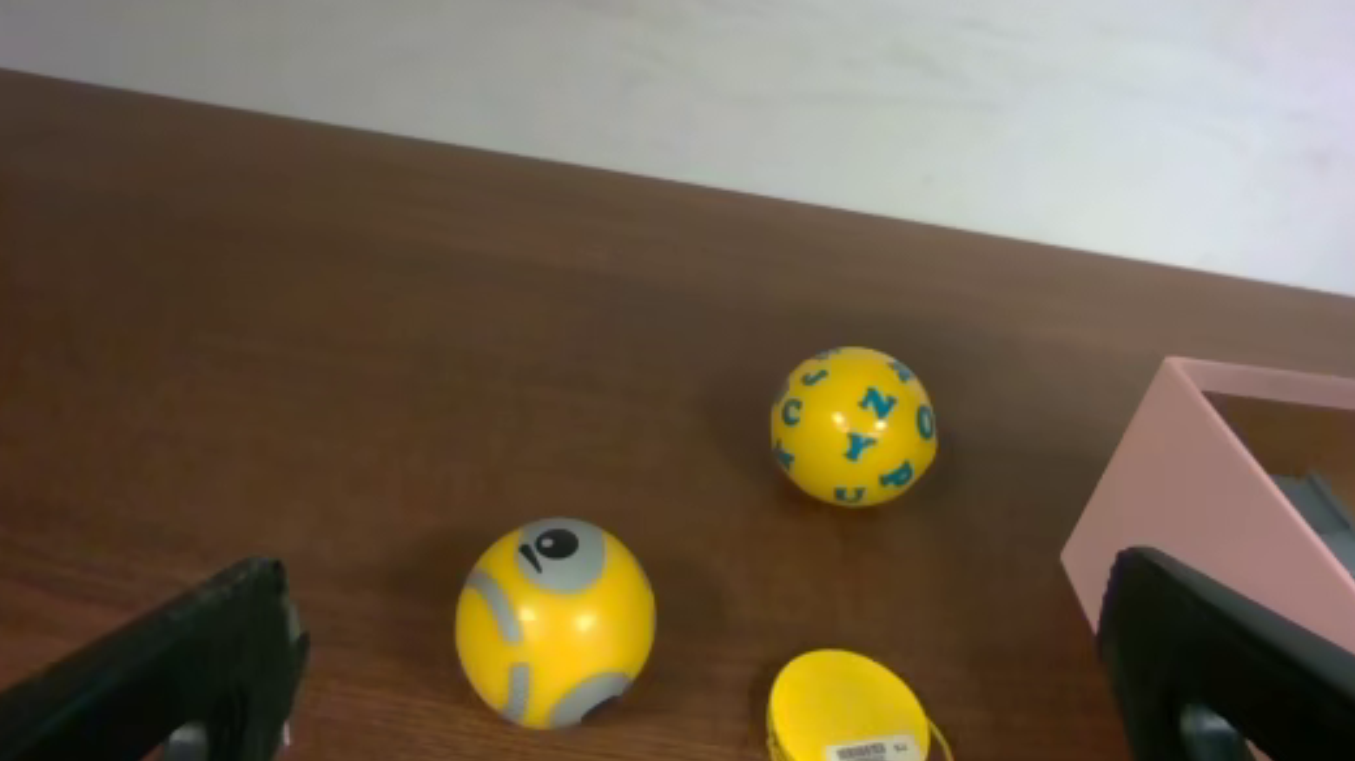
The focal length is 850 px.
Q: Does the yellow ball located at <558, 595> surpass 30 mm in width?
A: Yes.
